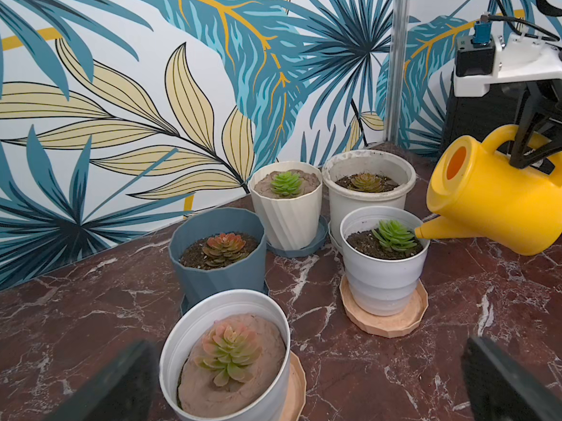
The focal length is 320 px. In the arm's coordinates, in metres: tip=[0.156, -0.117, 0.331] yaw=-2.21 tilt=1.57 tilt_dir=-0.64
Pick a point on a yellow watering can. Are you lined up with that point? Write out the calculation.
Yellow watering can: pixel (502, 206)
Going straight down, the gripper lands: below the image
Gap right in the image ≈ 0.208 m
Gap up in the image ≈ 0.228 m
Image right, in the arm's axes = (cos(yaw), sin(yaw)) = (cos(-2.21), sin(-2.21)) = (-0.597, -0.803)
Image up, in the arm's axes = (-sin(yaw), cos(yaw)) = (0.803, -0.597)
Move = gap right × image right + gap up × image up = 0.208 × (-0.597, -0.803) + 0.228 × (0.803, -0.597) = (0.059, -0.303) m
New position = tip + move = (0.156, -0.117) + (0.059, -0.303) = (0.215, -0.420) m
Distance to move = √(0.059² + (-0.303)²) = 0.309 m
Lined up (within 0.02 m)? 0.309 ≥ 0.02, so no
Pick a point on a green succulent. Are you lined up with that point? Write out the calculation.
Green succulent: pixel (394, 236)
Going straight down, the gripper lands: below the image
Gap right in the image ≈ 0.128 m
Gap up in the image ≈ 0.323 m
Image right, in the arm's axes = (cos(yaw), sin(yaw)) = (cos(-2.21), sin(-2.21)) = (-0.597, -0.803)
Image up, in the arm's axes = (-sin(yaw), cos(yaw)) = (0.803, -0.597)
Move = gap right × image right + gap up × image up = 0.128 × (-0.597, -0.803) + 0.323 × (0.803, -0.597) = (0.183, -0.296) m
New position = tip + move = (0.156, -0.117) + (0.183, -0.296) = (0.339, -0.413) m
Distance to move = √(0.183² + (-0.296)²) = 0.348 m
Lined up (within 0.02 m)? 0.348 ≥ 0.02, so no
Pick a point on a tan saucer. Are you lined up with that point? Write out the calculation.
Tan saucer: pixel (384, 320)
Going straight down, the gripper lands: below the image
Gap right in the image ≈ 0.114 m
Gap up in the image ≈ 0.268 m
Image right, in the arm's axes = (cos(yaw), sin(yaw)) = (cos(-2.21), sin(-2.21)) = (-0.597, -0.803)
Image up, in the arm's axes = (-sin(yaw), cos(yaw)) = (0.803, -0.597)
Move = gap right × image right + gap up × image up = 0.114 × (-0.597, -0.803) + 0.268 × (0.803, -0.597) = (0.147, -0.252) m
New position = tip + move = (0.156, -0.117) + (0.147, -0.252) = (0.303, -0.369) m
Distance to move = √(0.147² + (-0.252)²) = 0.292 m
Lined up (within 0.02 m)? 0.292 ≥ 0.02, so no
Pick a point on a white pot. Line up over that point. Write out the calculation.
White pot: pixel (383, 281)
Going straight down, the gripper lands: below the image
Gap right in the image ≈ 0.102 m
Gap up in the image ≈ 0.264 m
Image right, in the arm's axes = (cos(yaw), sin(yaw)) = (cos(-2.21), sin(-2.21)) = (-0.597, -0.803)
Image up, in the arm's axes = (-sin(yaw), cos(yaw)) = (0.803, -0.597)
Move = gap right × image right + gap up × image up = 0.102 × (-0.597, -0.803) + 0.264 × (0.803, -0.597) = (0.151, -0.240) m
New position = tip + move = (0.156, -0.117) + (0.151, -0.240) = (0.307, -0.357) m
Distance to move = √(0.151² + (-0.240)²) = 0.284 m
Already lined up (within 0.02 m)? 0.284 ≥ 0.02, so no
